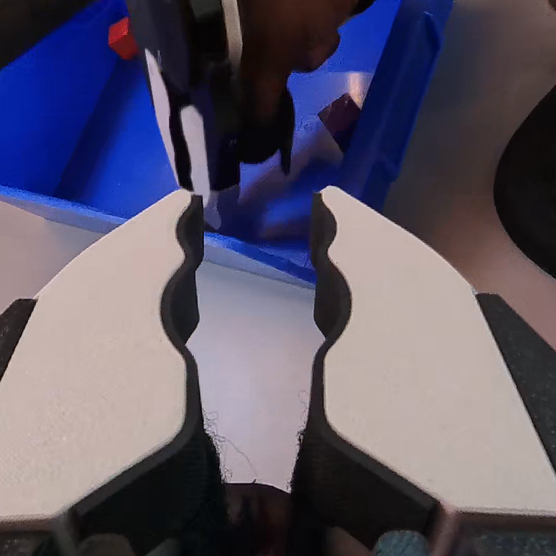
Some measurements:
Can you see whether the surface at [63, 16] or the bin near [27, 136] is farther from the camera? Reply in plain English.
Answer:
Probably the bin near [27, 136].
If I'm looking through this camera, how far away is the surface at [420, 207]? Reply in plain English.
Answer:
0.292 metres or so.
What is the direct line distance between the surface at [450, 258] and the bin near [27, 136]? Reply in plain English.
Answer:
About 0.317 metres, straight-line.
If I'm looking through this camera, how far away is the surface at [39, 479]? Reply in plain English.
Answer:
The surface at [39, 479] sits about 0.068 metres away.
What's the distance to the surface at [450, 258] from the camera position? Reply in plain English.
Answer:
0.276 metres or so.
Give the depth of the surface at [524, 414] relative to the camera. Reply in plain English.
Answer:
Roughly 0.077 metres from the viewpoint.
